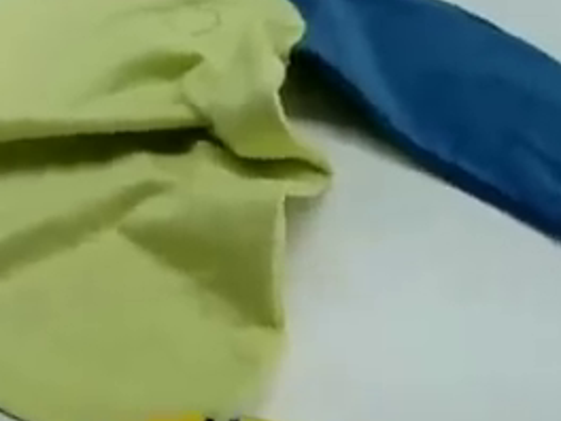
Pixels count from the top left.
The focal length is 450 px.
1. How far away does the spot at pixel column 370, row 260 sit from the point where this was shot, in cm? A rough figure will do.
14
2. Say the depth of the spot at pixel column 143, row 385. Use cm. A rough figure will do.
12
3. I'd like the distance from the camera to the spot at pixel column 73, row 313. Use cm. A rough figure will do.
13
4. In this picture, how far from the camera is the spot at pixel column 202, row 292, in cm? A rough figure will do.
14
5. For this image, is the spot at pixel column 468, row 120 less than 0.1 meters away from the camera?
Nope
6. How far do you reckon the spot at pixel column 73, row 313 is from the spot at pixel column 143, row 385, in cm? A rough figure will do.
4
